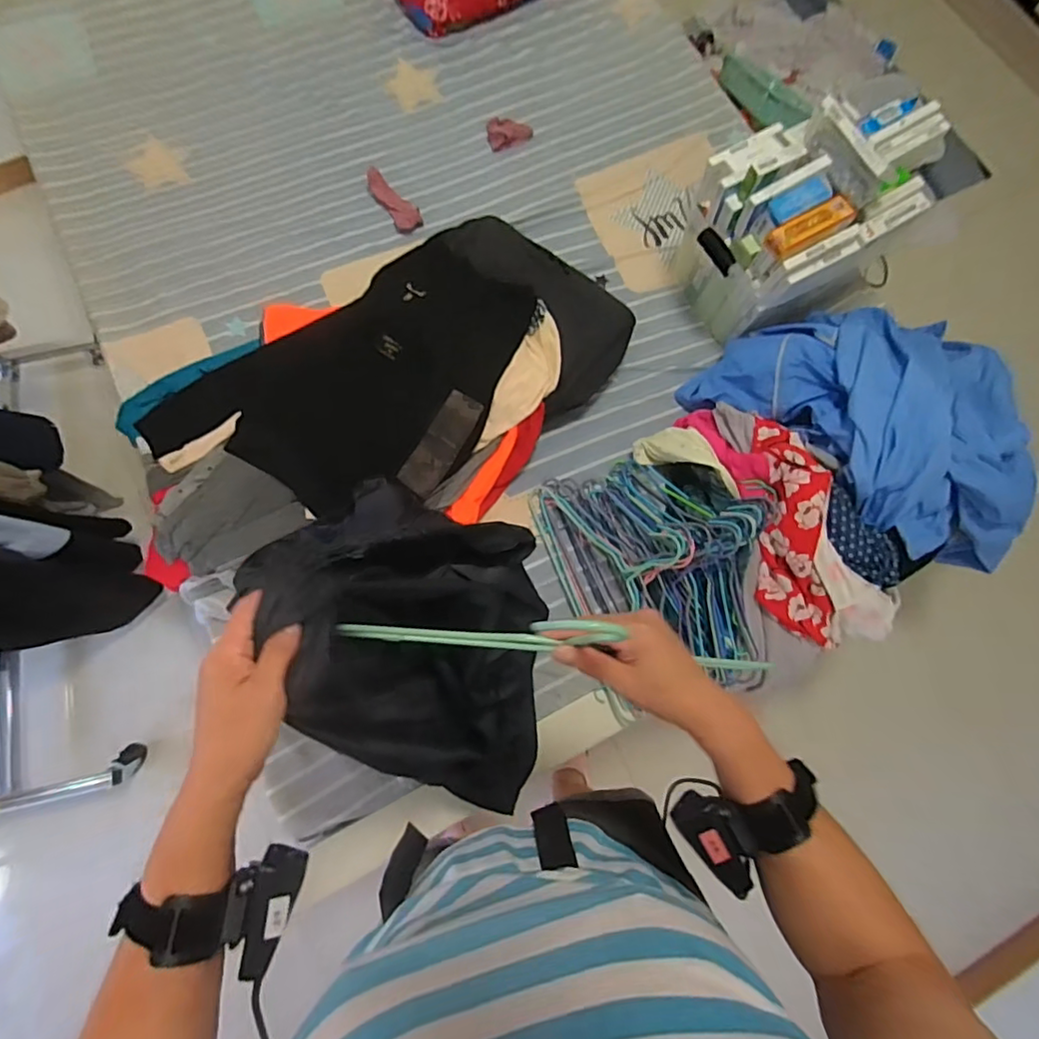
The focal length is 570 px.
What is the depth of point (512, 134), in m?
1.25
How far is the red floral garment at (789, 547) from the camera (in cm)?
93.6
